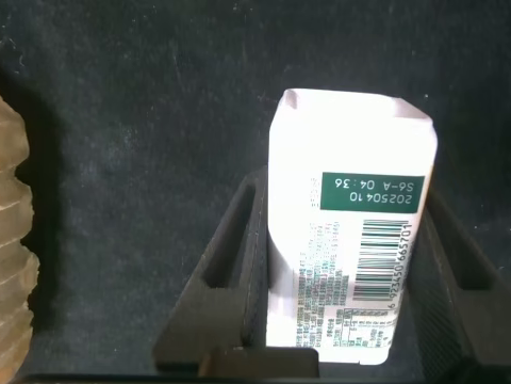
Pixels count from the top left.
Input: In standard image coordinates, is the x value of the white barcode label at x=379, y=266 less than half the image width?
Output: no
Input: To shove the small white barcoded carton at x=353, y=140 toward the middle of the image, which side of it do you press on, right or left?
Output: right
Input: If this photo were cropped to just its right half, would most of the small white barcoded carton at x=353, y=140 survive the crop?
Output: yes
